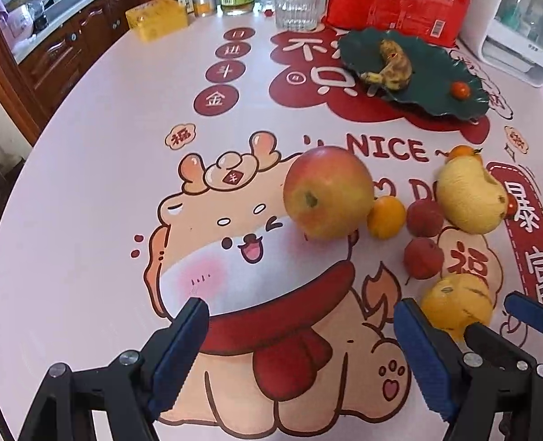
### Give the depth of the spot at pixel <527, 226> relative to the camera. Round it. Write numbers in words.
nine inches

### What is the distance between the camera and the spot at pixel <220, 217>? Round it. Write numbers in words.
nine inches

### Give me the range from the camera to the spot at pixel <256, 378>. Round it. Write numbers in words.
seven inches

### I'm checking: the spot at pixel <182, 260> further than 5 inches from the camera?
yes

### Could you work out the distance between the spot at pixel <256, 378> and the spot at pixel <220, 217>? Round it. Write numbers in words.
five inches

